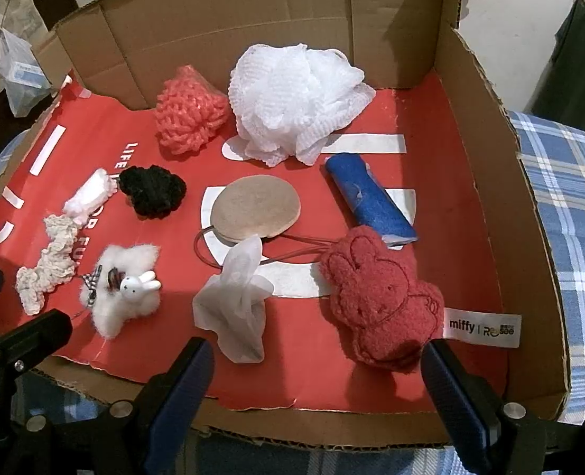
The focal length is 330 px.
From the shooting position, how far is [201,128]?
23.1 cm

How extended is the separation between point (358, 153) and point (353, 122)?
0.116ft

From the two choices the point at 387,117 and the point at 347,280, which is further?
the point at 387,117

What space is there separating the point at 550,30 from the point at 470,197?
1.175 meters

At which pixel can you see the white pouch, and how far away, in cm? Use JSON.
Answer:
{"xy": [237, 308], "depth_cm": 14.8}

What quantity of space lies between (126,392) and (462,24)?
1229mm

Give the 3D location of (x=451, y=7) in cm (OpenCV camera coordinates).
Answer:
(10.7, -16.6, 16.7)

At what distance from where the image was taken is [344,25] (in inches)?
8.54

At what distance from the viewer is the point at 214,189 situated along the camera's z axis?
0.219 meters

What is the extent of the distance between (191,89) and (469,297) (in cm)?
22.3

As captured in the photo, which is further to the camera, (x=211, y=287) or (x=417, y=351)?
(x=211, y=287)

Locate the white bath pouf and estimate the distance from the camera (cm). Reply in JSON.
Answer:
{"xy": [297, 99], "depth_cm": 18.5}

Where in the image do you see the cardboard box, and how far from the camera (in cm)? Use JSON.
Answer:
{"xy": [488, 120], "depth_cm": 13.5}

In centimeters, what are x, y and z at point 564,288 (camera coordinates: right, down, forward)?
(16.5, 2.8, 14.5)

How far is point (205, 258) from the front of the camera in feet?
0.627

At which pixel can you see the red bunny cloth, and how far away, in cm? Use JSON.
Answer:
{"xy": [384, 300], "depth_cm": 12.9}

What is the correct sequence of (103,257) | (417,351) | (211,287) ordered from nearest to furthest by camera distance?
(417,351), (211,287), (103,257)

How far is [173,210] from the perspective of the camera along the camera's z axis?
213 mm

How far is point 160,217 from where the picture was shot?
21.5 centimetres

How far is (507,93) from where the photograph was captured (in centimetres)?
96.9

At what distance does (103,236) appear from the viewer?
21.8 centimetres

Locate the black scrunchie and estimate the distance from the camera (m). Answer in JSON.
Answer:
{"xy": [153, 189], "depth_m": 0.193}
